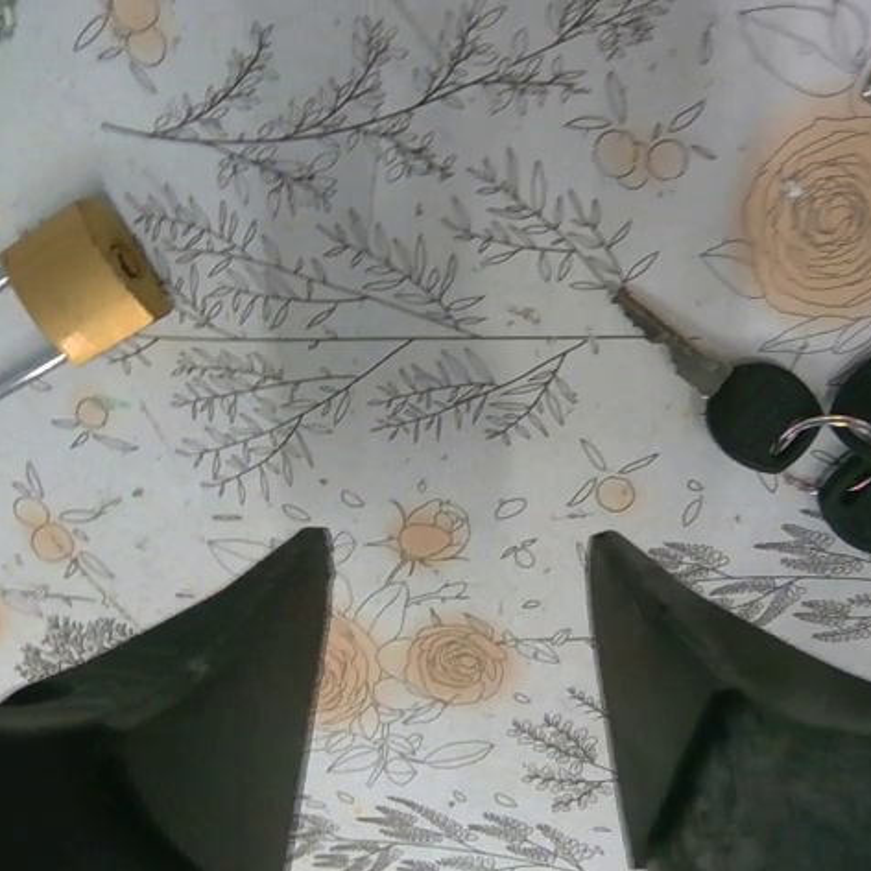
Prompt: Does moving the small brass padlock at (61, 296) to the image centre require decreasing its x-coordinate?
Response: no

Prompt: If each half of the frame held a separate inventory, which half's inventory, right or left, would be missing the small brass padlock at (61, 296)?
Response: right

